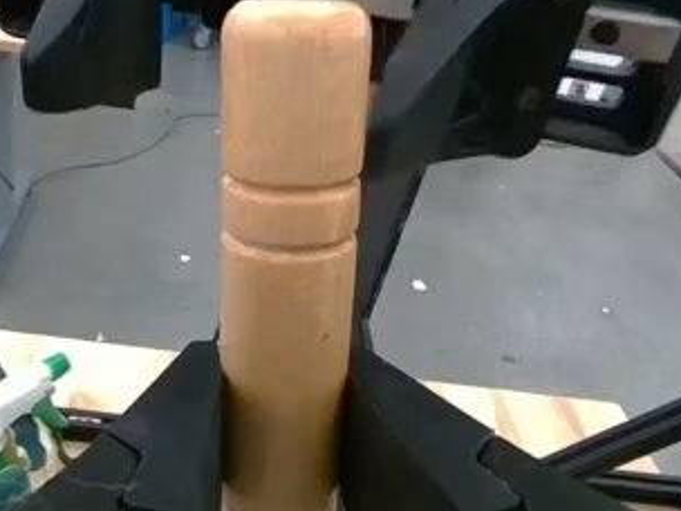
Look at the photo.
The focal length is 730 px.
Query: In this picture, how far from the camera is the spot at pixel [661, 243]? Answer in a sentence.
Result: The depth of the spot at pixel [661, 243] is 319cm.
Query: I need to know: is the spot at pixel [453, 72] nearer the camera than the spot at pixel [473, 382] is?
Result: yes
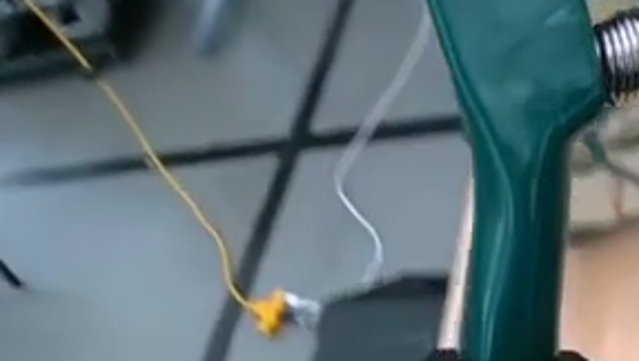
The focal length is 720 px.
Query: In this picture, how far from the camera is the spot at pixel [401, 125]? Answer in a sentence.
Result: The depth of the spot at pixel [401, 125] is 195cm.
Query: I need to know: is the spot at pixel [317, 56] nearer the camera than the spot at pixel [201, 30] is?
Result: yes
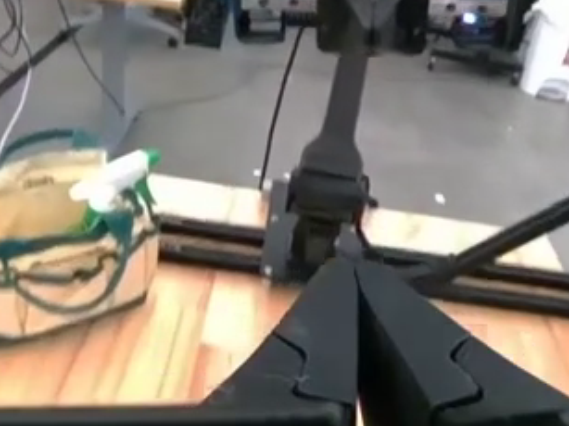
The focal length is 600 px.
Query: In this picture, how far from the camera is the spot at pixel [349, 402]? Answer in a sentence.
Result: The depth of the spot at pixel [349, 402] is 6cm.
Query: I need to know: is the spot at pixel [26, 171] nearer the camera than the spot at pixel [86, 52] is?
Result: yes
